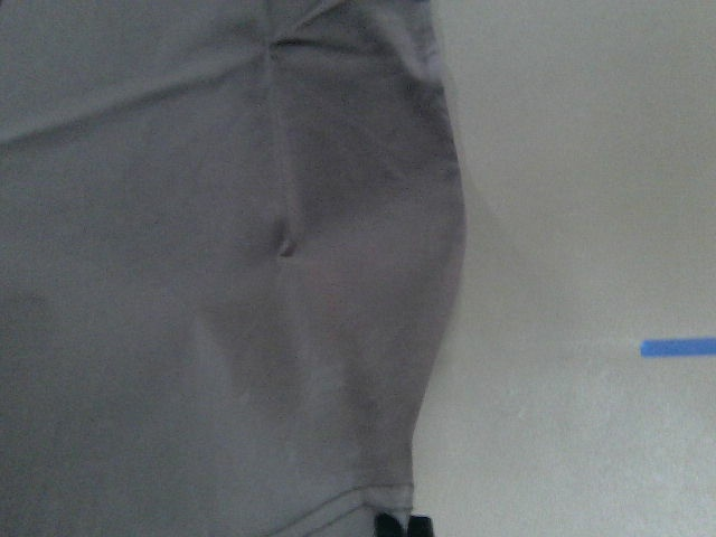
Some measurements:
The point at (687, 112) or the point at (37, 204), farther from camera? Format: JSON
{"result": "point at (37, 204)"}
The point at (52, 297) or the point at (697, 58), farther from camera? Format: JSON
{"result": "point at (52, 297)"}
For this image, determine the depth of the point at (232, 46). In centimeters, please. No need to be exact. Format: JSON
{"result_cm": 33}
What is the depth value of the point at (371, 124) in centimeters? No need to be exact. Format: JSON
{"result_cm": 31}
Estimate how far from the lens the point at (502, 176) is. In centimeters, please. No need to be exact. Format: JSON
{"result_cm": 30}
